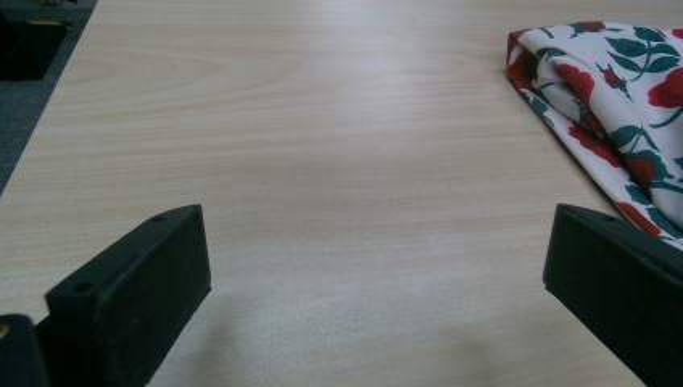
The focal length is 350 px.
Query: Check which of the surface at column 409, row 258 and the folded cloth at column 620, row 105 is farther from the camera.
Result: The folded cloth at column 620, row 105.
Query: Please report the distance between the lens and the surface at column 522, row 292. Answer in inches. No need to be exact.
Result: 5in.
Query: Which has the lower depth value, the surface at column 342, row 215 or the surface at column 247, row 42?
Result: The surface at column 342, row 215.
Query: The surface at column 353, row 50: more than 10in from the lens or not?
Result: No.
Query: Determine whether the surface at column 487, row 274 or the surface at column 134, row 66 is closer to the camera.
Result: The surface at column 487, row 274.
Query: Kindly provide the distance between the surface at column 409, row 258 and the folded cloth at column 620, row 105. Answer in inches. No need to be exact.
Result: 5in.
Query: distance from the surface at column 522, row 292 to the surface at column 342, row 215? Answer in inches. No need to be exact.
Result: 3in.
